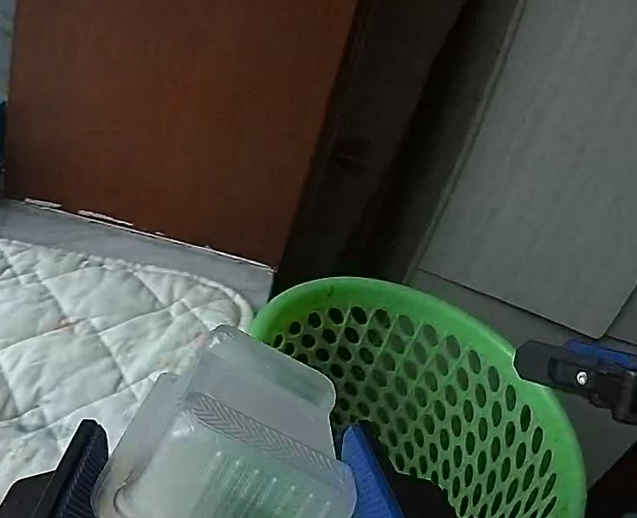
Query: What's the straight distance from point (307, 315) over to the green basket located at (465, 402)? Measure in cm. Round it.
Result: 18
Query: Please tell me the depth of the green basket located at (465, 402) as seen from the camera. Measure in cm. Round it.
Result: 46
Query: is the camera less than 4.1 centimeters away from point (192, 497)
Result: no
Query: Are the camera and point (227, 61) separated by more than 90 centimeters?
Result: no
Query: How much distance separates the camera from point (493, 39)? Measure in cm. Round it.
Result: 64
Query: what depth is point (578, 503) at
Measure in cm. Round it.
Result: 31
